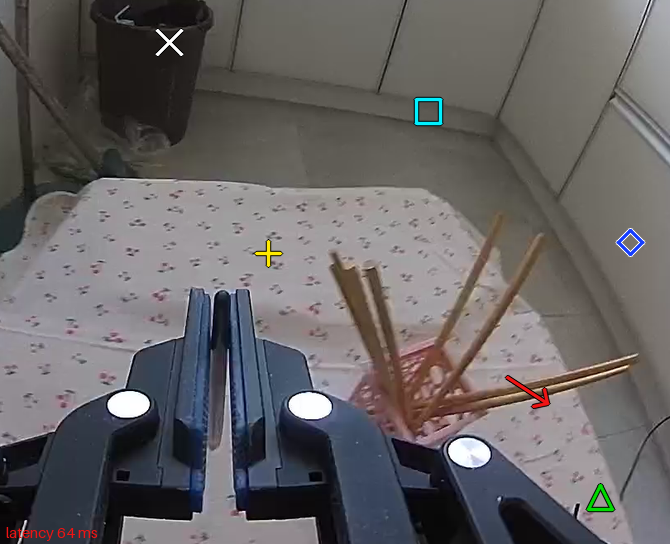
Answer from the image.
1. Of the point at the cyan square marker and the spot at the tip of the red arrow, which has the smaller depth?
the spot at the tip of the red arrow
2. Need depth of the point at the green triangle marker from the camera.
45.4 cm
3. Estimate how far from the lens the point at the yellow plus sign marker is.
55.3 cm
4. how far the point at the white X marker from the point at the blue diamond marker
103.7 cm
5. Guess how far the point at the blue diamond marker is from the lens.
97.4 cm
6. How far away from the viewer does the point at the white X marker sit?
85.2 cm
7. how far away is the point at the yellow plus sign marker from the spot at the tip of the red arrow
35.8 cm
